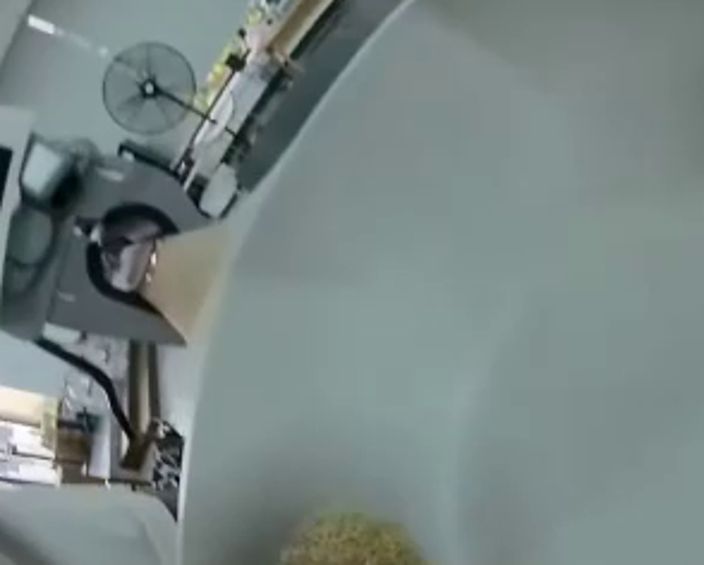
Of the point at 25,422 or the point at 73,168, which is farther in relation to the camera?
the point at 25,422

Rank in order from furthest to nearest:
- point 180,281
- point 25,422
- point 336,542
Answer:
point 25,422
point 180,281
point 336,542

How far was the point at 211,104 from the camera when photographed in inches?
128.17

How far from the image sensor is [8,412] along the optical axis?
282.7 cm

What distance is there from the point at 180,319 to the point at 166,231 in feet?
0.232

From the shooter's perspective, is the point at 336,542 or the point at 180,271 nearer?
the point at 336,542

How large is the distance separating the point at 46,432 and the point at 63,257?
172.97 inches

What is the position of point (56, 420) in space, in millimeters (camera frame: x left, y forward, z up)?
(3125, 2941, -1217)

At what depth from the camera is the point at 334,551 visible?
3.18 inches

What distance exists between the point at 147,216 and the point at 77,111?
379.9 centimetres

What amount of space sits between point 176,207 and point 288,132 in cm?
28.1

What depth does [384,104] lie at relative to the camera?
0.132m

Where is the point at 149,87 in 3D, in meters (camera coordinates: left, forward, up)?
(1.591, 2.764, 1.685)

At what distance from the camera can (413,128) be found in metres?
0.138

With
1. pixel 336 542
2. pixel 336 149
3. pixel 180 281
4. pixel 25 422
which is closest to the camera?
pixel 336 542

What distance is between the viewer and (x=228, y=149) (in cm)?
327.3

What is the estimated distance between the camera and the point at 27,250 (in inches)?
5.50

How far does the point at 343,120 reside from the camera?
132 millimetres

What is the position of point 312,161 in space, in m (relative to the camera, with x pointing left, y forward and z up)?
(0.014, 0.135, 0.044)

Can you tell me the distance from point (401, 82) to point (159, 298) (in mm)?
149

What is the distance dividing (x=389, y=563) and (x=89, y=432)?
4.321m

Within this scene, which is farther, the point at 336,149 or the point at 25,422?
the point at 25,422

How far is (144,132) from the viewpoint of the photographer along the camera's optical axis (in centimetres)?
293.8
